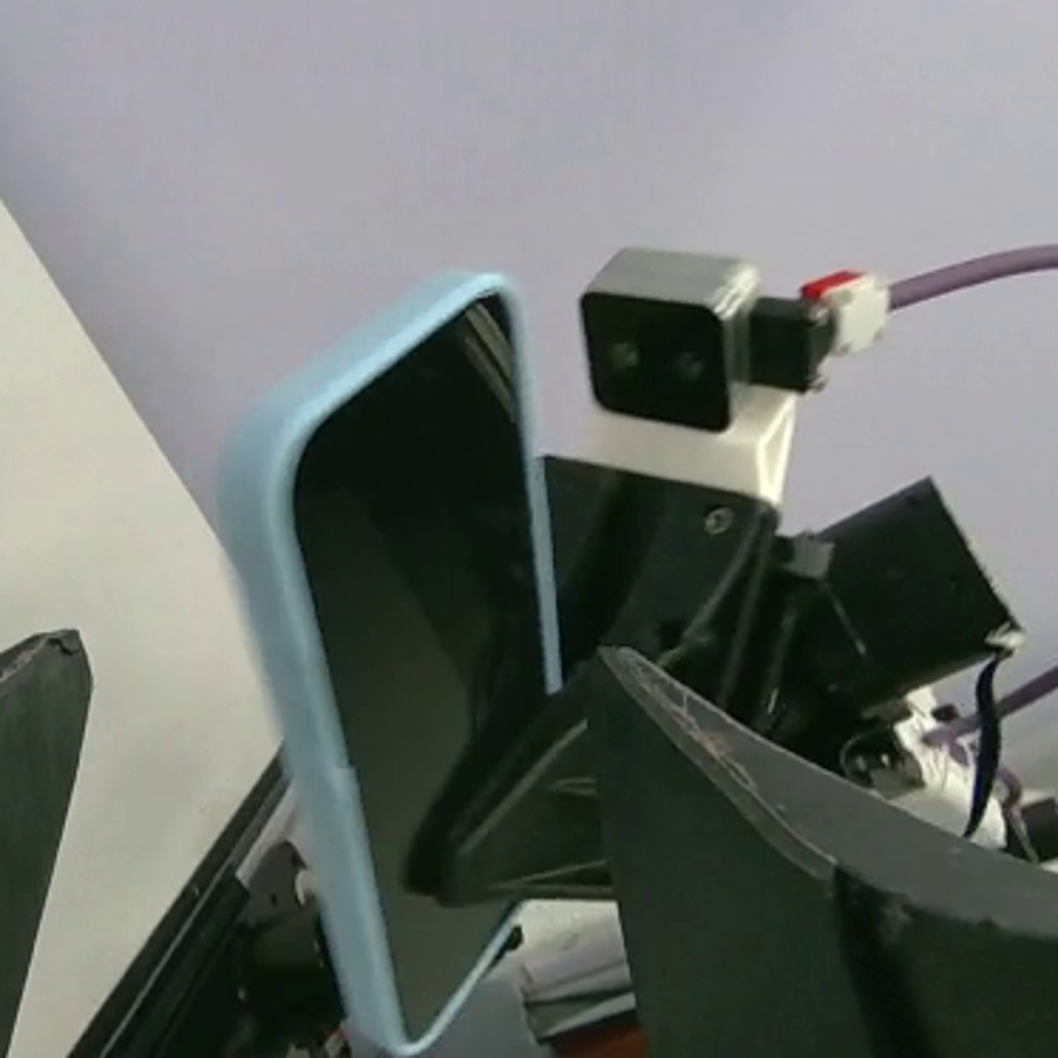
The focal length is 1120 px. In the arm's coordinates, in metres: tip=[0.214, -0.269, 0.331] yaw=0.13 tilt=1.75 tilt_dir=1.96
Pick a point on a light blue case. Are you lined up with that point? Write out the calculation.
Light blue case: at (265, 452)
Going straight down, the gripper lands: left of the picture
Offset right in the picture ≈ -0.022 m (measured parallel to the ground, though from here the point appears right of the landing spot)
Offset up in the picture ≈ 0.021 m
Picture right, in the arm's axes = (cos(yaw), sin(yaw)) = (cos(0.13), sin(0.13)) = (0.992, 0.130)
Picture up, in the arm's axes = (-sin(yaw), cos(yaw)) = (-0.130, 0.992)
Move = offset right × picture right + offset up × picture up = -0.022 × (0.992, 0.130) + 0.021 × (-0.130, 0.992) = (-0.025, 0.018) m
Goal = tip + move = (0.214, -0.269) + (-0.025, 0.018) = (0.189, -0.251) m
Distance to move = √((-0.025)² + 0.018²) = 0.031 m
Lined up (within 0.02 m)? 0.031 ≥ 0.02, so no
